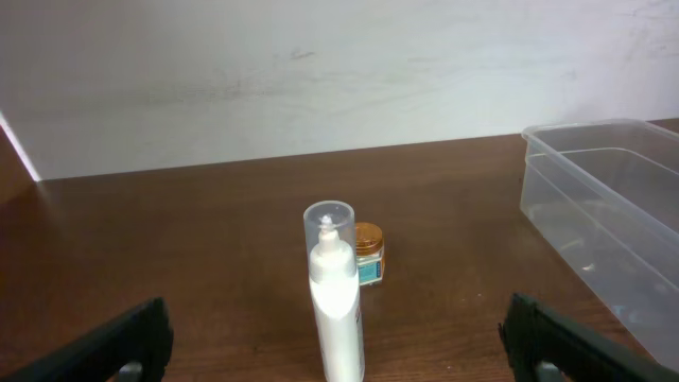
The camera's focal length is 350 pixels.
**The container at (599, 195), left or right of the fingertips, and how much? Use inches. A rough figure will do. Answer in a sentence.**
In the left-right direction, the container at (599, 195) is displaced from the claw by 8 inches to the right.

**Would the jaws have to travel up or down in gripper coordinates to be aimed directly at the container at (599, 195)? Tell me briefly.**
Move the gripper down.

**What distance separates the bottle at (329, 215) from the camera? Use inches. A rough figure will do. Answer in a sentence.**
The camera sees the bottle at (329, 215) at a depth of 8 inches.

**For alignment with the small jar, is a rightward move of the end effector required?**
Yes.

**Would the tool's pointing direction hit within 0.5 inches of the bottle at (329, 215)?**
No.

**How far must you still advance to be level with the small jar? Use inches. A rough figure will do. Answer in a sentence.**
Along the gripper's pointing direction, the small jar lies ahead of the fingertips by 8 inches.

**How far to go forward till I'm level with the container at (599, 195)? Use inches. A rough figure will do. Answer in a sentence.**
Along the tool axis, the container at (599, 195) sits beyond the tool tip by 7 inches.

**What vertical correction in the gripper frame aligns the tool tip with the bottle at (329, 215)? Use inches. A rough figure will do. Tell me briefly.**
You'd move 1 inch down.

